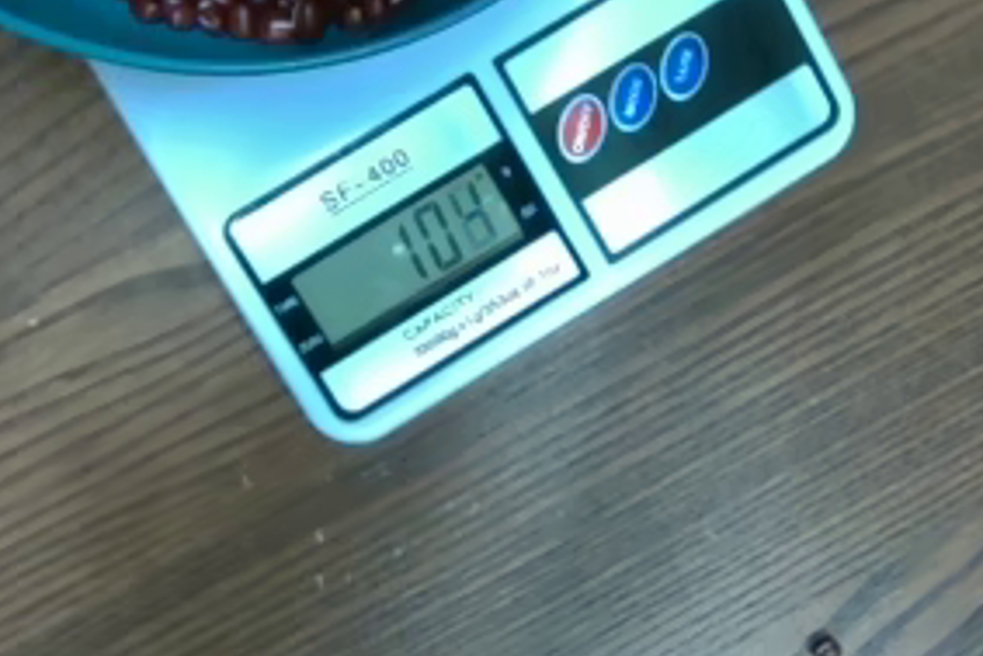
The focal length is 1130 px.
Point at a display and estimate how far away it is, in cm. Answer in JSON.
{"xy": [449, 227], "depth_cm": 26.6}
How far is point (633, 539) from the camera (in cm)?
28.5
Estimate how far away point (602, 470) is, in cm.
28.5
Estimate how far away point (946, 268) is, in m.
0.292
